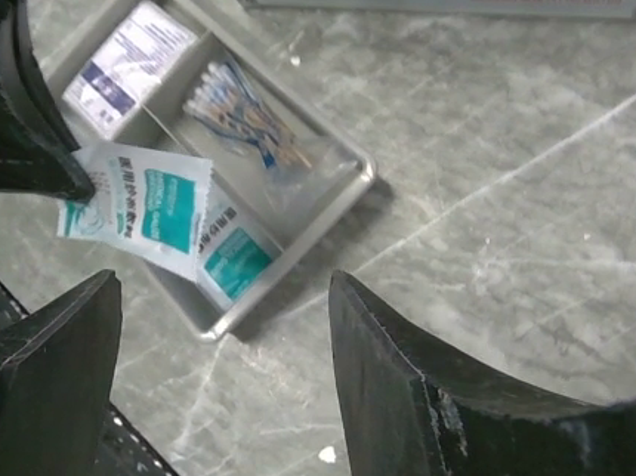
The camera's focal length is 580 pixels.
- In this wrist-cam shot, is the white printed packet at <145, 212> on the left or the right side of the fingers?
- Left.
- Q: lateral offset of the tray at <161, 126> from the end effector's fingertips. Measure in centimetres. No need to be exact. Spell it out.
- Five centimetres left.
- Tell me how much farther the gripper must advance to line up with the white printed packet at <145, 212>. Measure in centimetres. No need to be exact. Spell it out.
- Ten centimetres.
